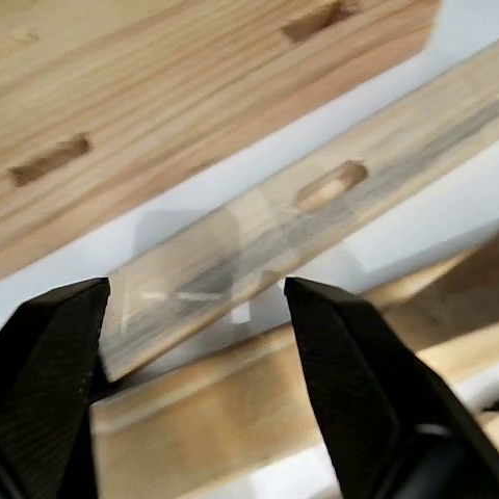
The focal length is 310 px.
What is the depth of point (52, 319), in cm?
6.9
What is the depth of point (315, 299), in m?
0.081
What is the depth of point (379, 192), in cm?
12.0
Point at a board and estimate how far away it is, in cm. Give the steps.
Location: (180, 286)
Endpoints: (291, 166), (337, 241)
Size in the image = √((337 − 291)² + (241 − 166)²) = 88 px
Actual size ≈ 3.6 cm
Distance = focal length × actual size / size in the image = 310 × 3.6 / 88 = 12.7 cm
